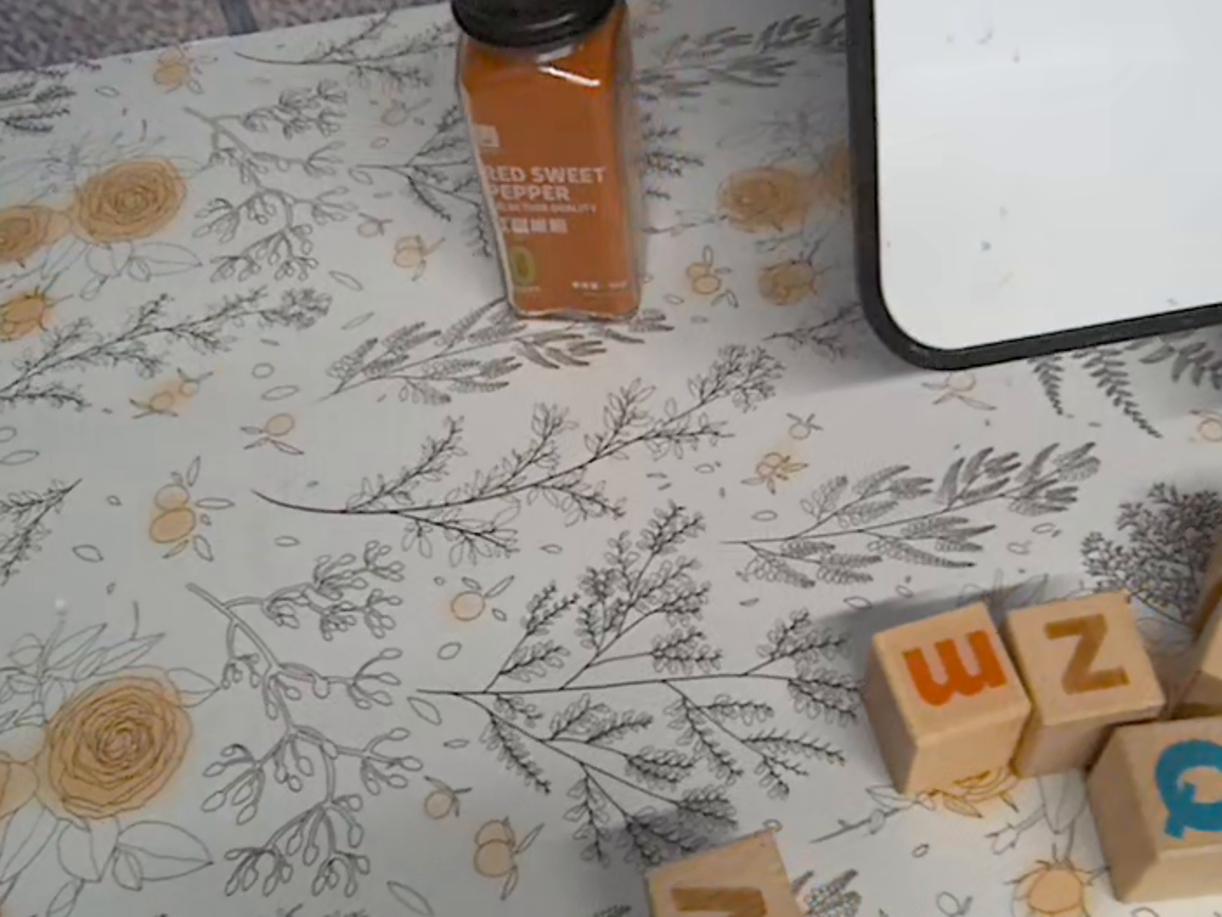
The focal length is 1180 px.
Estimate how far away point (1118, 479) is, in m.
0.337
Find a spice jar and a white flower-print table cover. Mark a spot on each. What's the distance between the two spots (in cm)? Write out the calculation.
Spice jar: at (552, 123), depth ≈ 31.4 cm
White flower-print table cover: at (98, 647), depth ≈ 32.6 cm
Offset across the image ≈ 18.3 cm
Depth offset = 32.6 - 31.4 = 1.2 cm
Straight-line distance = √(offset across the image² + depth offset²) = √(18.3² + 1.2²) = 18.3 cm
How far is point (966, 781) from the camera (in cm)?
29.4
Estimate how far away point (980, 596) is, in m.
0.320
